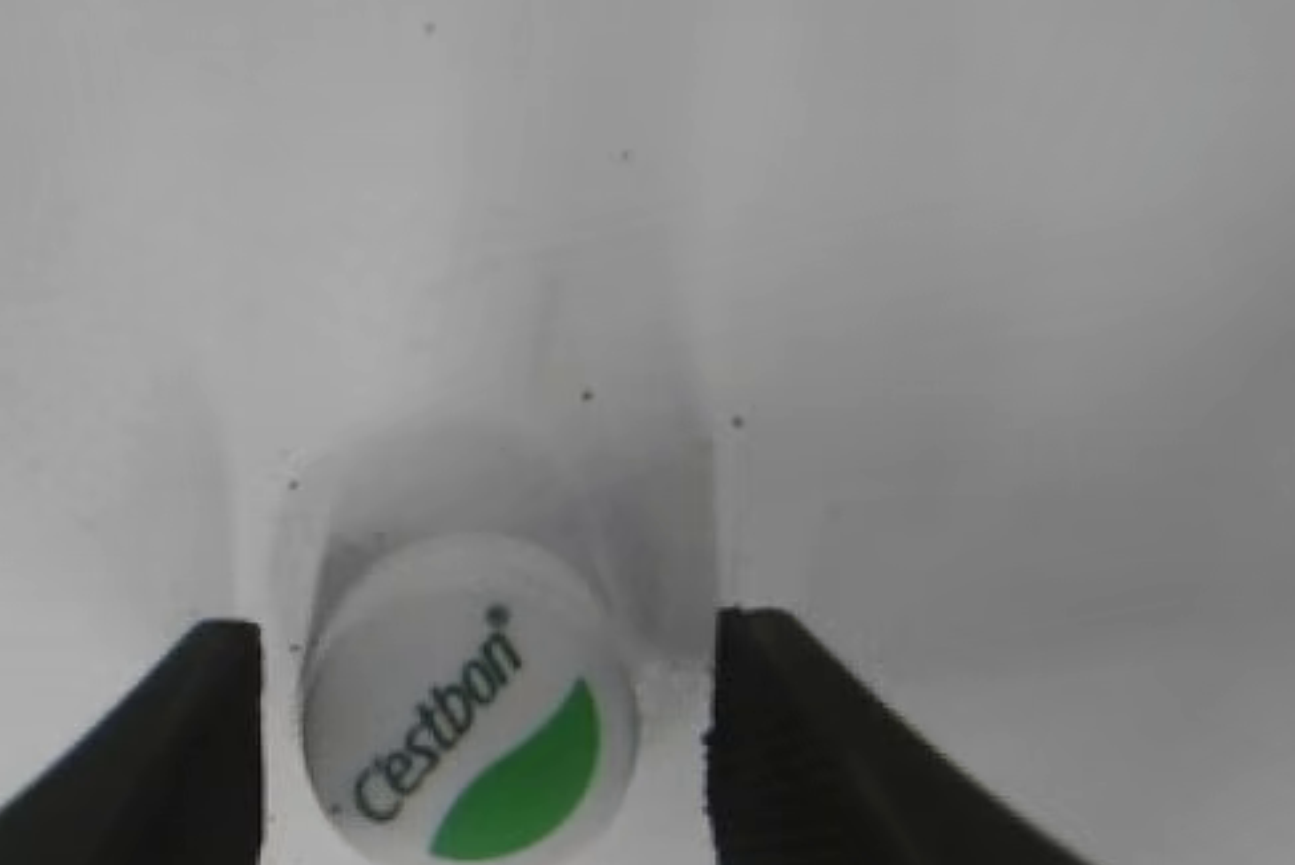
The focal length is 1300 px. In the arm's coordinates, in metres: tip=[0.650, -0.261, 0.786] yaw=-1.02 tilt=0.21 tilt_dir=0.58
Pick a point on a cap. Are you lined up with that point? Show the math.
Cap: at (469, 738)
Spot straight below the gripper: (494, 715)
Error right in the image ≈ -0.002 m
Error up in the image ≈ 0.002 m
Image right, in the arm's axes = (cos(yaw), sin(yaw)) = (cos(-1.02), sin(-1.02)) = (0.523, -0.852)
Image up, in the arm's axes = (-sin(yaw), cos(yaw)) = (0.852, 0.523)
Move = error right × image right + error up × image up = -0.002 × (0.523, -0.852) + 0.002 × (0.852, 0.523) = (0.001, 0.003) m
New position = tip + move = (0.650, -0.261) + (0.001, 0.003) = (0.651, -0.258) m
Length of the move = √(0.001² + 0.003²) = 0.003 m
Lined up (within 0.02 m)? 0.003 < 0.02, so yes
